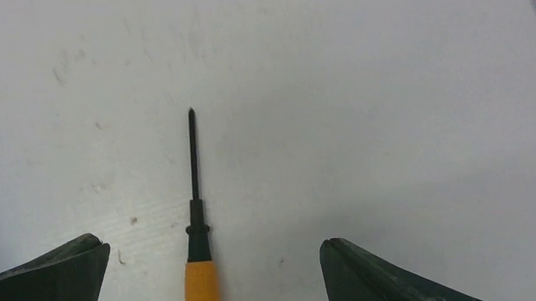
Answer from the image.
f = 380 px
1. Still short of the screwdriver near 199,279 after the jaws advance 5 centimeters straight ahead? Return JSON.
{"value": false}
